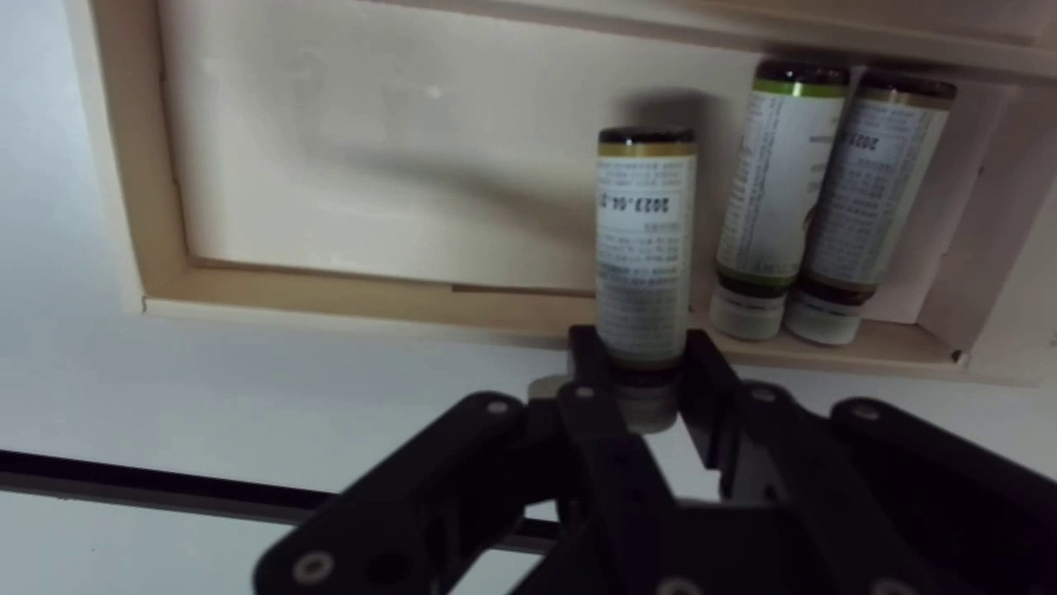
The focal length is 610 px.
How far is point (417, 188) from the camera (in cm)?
18.3
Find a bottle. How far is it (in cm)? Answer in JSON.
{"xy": [901, 106], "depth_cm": 15.7}
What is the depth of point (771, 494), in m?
0.103
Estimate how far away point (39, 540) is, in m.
0.232
